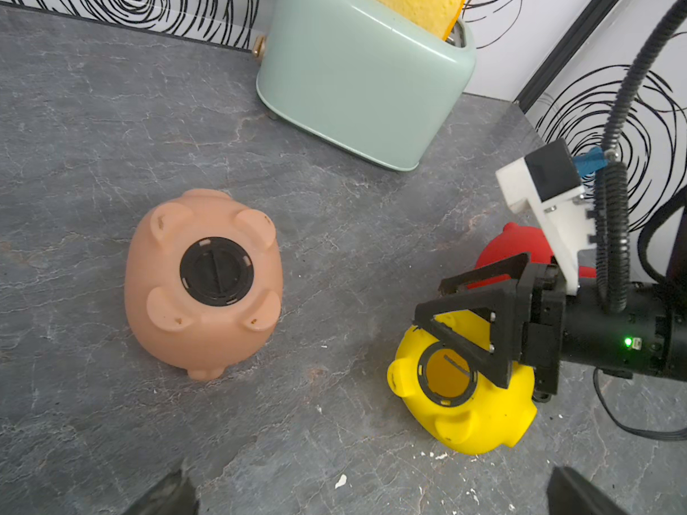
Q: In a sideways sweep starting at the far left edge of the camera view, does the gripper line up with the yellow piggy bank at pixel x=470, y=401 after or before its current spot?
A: After.
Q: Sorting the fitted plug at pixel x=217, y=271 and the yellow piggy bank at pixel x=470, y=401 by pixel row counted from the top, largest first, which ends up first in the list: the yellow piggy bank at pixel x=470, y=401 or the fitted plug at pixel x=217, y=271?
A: The yellow piggy bank.
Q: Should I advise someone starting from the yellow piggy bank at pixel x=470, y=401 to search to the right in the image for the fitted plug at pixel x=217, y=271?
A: No.
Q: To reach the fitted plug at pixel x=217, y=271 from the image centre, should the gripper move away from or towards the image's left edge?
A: Towards.
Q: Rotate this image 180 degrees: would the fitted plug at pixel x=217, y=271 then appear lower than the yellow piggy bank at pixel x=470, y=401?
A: Yes.
